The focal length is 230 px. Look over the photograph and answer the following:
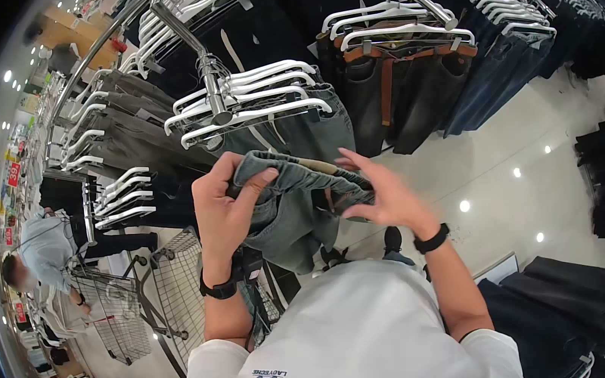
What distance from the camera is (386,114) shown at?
0.837m

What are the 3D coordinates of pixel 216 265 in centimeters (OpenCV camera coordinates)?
(-10.7, 9.0, 26.0)

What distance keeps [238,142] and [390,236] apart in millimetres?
1101

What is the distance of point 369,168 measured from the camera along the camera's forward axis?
35.6 centimetres

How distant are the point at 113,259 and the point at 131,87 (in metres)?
2.523

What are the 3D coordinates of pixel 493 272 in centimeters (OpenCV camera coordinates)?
(130.1, 53.7, 110.8)

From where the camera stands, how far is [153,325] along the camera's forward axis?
1.655 meters

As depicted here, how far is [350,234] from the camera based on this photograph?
1.441 m

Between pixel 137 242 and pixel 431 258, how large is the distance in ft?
7.901

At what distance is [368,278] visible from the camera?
1.267 ft

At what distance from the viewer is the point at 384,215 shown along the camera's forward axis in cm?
34.8

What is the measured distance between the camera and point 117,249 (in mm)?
1702

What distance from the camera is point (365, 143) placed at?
3.952ft

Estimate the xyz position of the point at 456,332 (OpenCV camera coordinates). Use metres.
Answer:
(0.266, 0.244, 0.280)

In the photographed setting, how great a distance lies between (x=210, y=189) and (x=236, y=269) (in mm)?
141

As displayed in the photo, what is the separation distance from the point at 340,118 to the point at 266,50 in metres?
0.291

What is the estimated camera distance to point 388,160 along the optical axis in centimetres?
146.2
